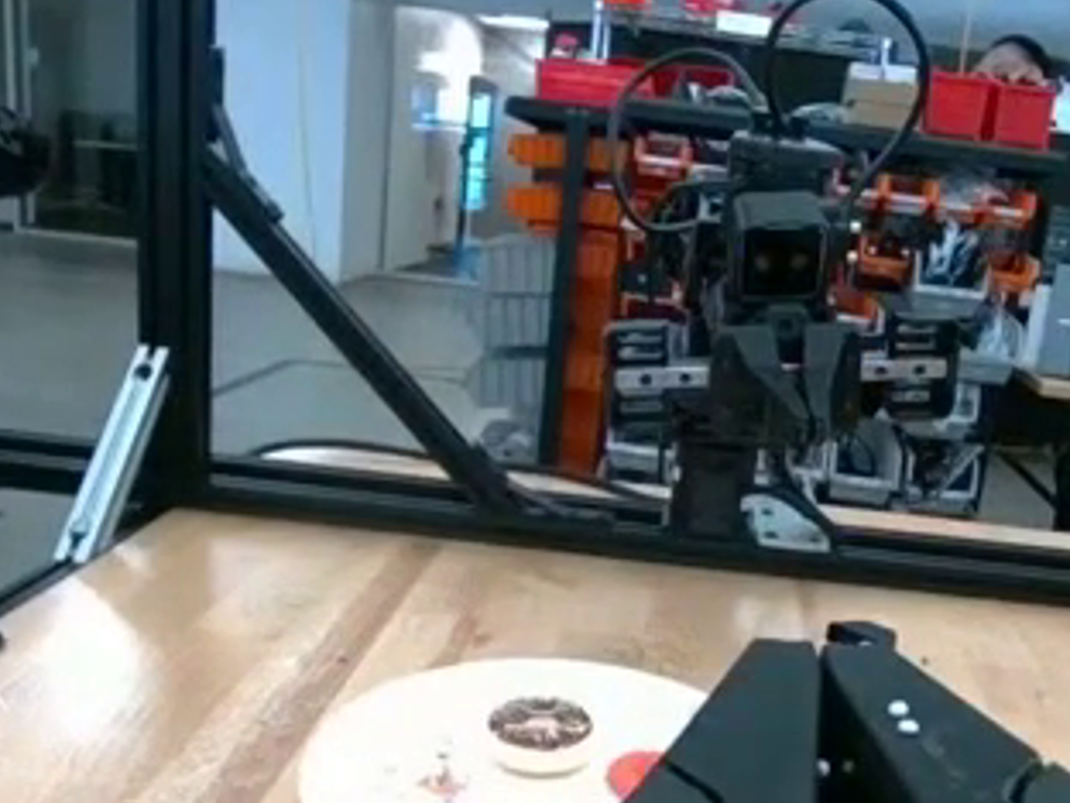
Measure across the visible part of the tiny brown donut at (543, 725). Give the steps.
Real size ≈ 3.9 cm
Opposite edges: (495, 736), (588, 736)
Size in pixels = 588 − 495 = 93 px
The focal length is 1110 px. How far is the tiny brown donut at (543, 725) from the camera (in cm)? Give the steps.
Depth = focal length × real size / size in pixels = 1110 × 3.9 / 93 = 46.5 cm
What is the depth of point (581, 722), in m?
0.484
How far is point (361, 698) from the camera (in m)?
0.463
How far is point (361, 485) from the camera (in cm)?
75.4
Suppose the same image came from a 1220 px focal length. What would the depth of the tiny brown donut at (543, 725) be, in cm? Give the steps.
Depth = focal length × real size / size in pixels = 1220 × 3.9 / 93 = 51.2 cm
